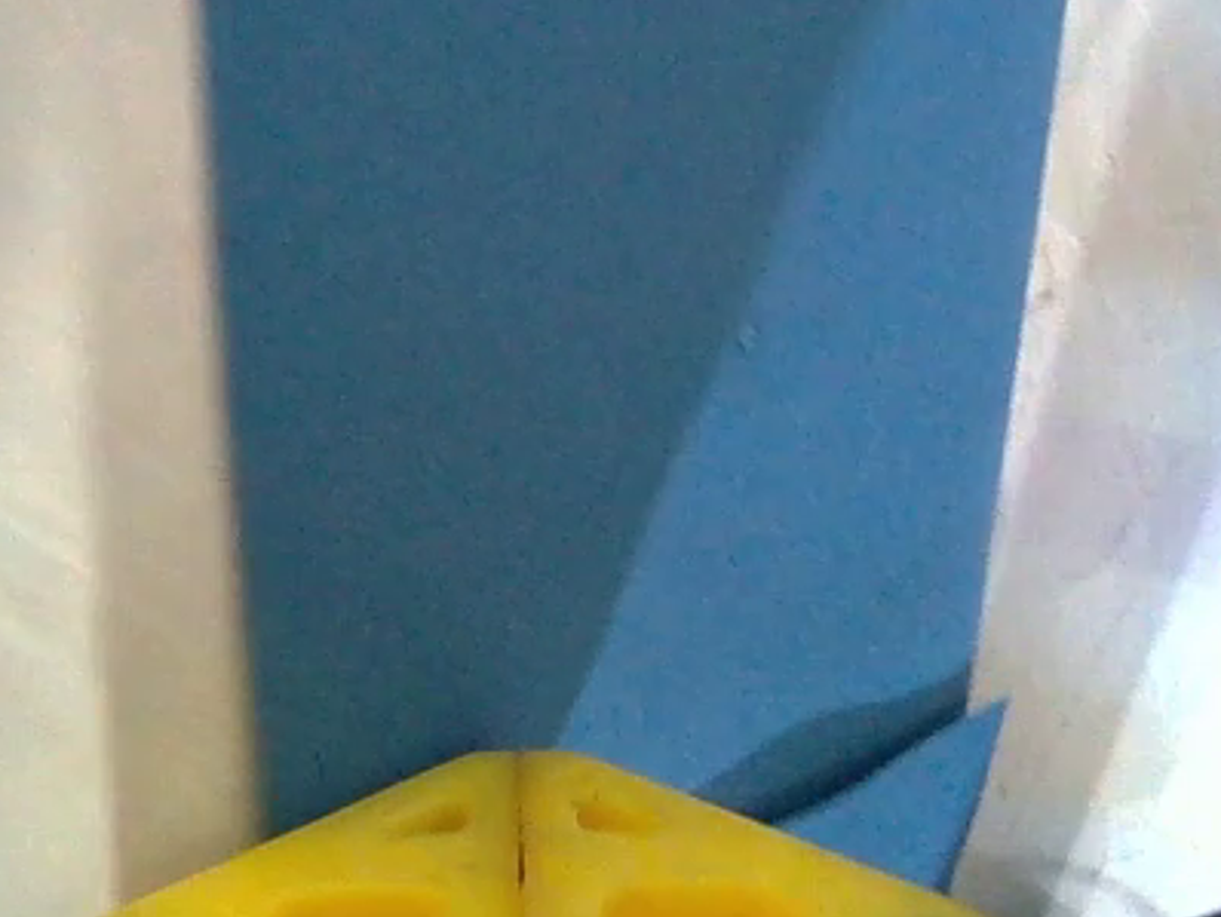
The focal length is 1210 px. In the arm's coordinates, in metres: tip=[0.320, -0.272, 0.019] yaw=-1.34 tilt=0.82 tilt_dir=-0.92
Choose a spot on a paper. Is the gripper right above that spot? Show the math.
Paper: at (587, 237)
Where the gripper would land: (500, 810)
Offset right in the image ≈ 0.008 m
Offset up in the image ≈ 0.044 m
Image right, in the arm's axes = (cos(yaw), sin(yaw)) = (cos(-1.34), sin(-1.34)) = (0.229, -0.973)
Image up, in the arm's axes = (-sin(yaw), cos(yaw)) = (0.973, 0.229)
Move = offset right * image right + offset up * image up = 0.008 * (0.229, -0.973) + 0.044 * (0.973, 0.229) = (0.045, 0.002) m
Target = tip + move = (0.320, -0.272) + (0.045, 0.002) = (0.365, -0.270) m
Distance to move = sqrt(0.045^2 + 0.002^2) = 0.045 m
Lined up (within 0.02 m)? 0.045 >= 0.02, so no
